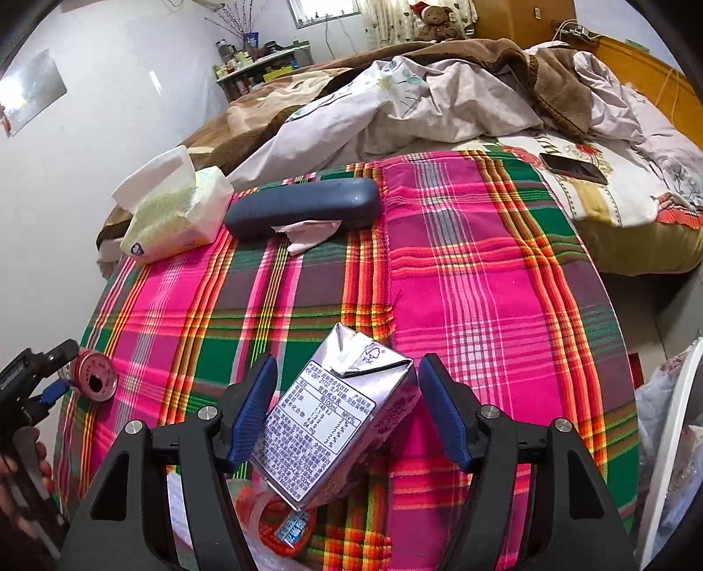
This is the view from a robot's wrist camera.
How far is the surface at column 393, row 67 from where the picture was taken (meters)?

About 0.405 meters.

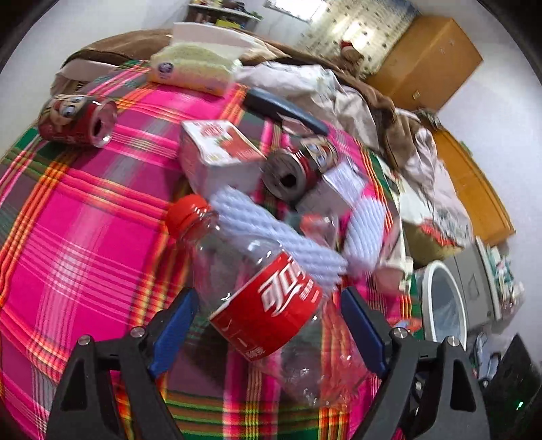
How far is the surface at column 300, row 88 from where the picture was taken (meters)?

About 0.466 meters.

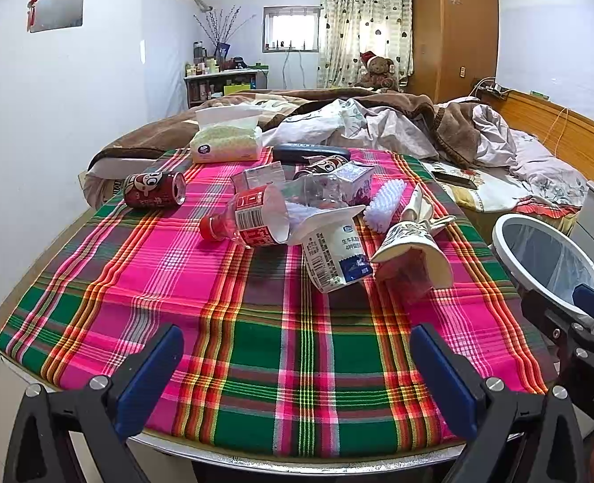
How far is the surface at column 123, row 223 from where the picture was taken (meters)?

About 0.323 meters.

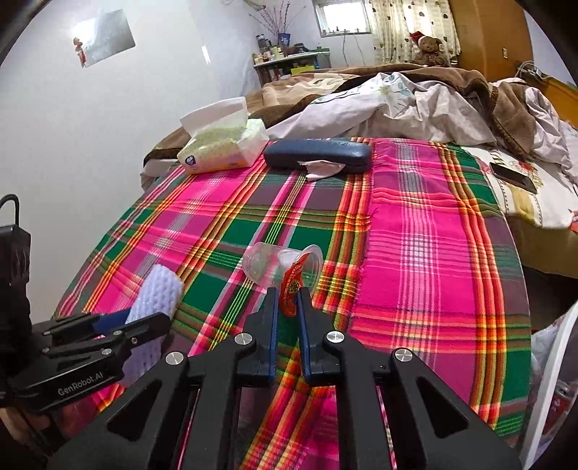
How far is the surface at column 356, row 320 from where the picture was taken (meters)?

About 0.135 meters.

